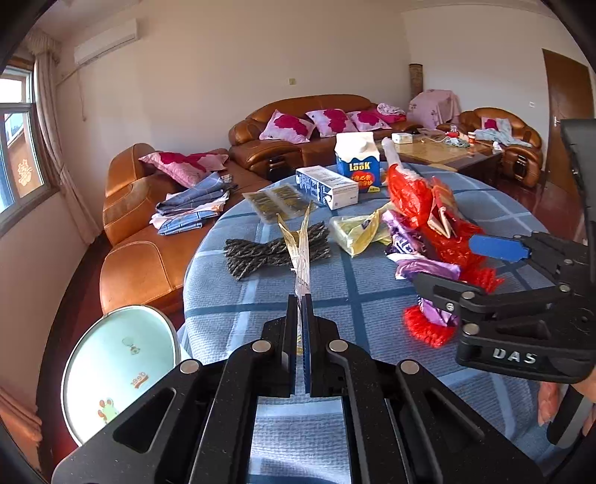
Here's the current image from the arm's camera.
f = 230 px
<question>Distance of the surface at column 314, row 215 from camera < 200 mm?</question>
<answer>no</answer>
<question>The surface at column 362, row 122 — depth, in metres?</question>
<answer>2.201 m</answer>
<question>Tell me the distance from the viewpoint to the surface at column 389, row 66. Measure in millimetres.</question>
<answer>2610 mm</answer>
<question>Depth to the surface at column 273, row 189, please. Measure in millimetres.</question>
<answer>426 mm</answer>
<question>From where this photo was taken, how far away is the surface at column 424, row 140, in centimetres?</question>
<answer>138.8 cm</answer>
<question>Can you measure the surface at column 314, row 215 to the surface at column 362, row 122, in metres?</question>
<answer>2.360 m</answer>
